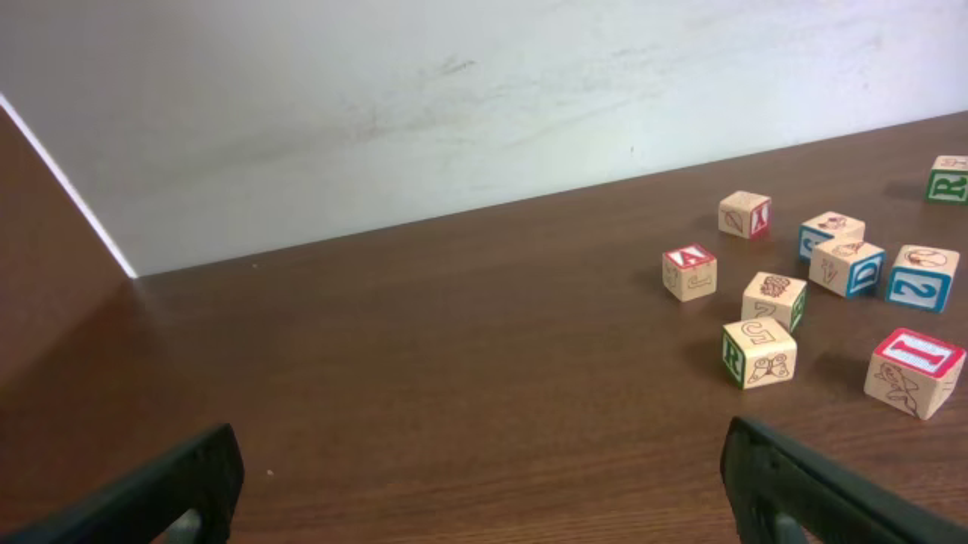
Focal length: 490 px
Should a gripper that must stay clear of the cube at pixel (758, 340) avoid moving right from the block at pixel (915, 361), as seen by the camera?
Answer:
no
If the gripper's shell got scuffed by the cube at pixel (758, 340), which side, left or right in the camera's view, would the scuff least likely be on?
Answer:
left
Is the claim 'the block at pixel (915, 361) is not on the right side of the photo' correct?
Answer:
no
